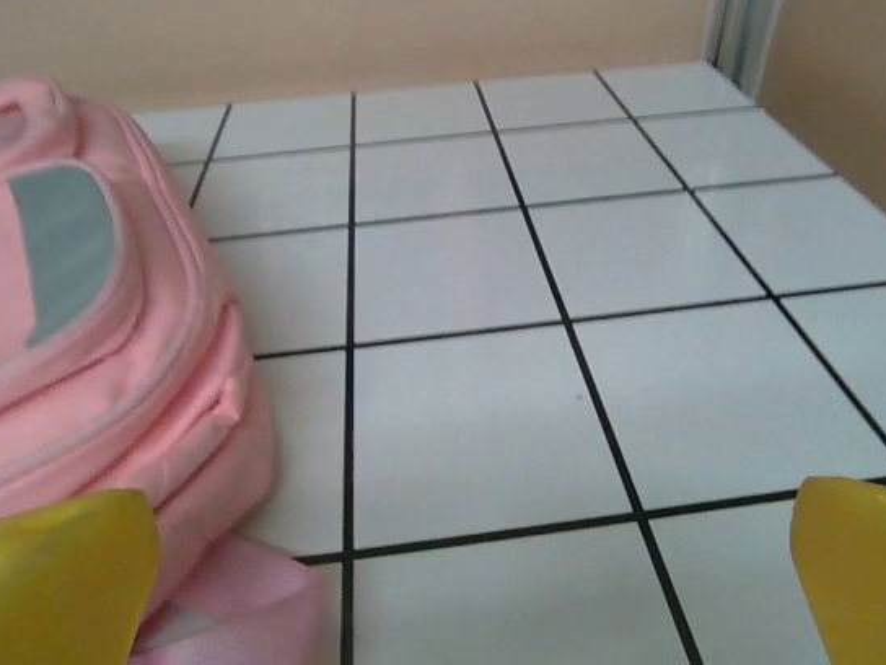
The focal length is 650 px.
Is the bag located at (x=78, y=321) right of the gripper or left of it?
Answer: left
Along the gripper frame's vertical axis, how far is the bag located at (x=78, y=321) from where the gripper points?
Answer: down by 2.5 cm
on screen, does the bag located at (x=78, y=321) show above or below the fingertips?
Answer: above
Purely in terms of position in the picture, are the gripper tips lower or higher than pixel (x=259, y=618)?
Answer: higher
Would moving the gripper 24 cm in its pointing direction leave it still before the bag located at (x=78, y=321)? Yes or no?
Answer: no
